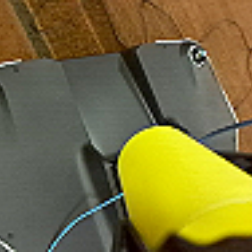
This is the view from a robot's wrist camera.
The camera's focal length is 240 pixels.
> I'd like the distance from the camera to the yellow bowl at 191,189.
11.0 centimeters
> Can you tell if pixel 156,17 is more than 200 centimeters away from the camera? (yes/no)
No
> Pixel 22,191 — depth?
37.5 centimeters
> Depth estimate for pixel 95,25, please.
86.9 centimeters
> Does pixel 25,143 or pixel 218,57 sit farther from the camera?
Pixel 218,57
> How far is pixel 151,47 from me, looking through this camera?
60.7 centimeters
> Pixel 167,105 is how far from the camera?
58.7 centimeters
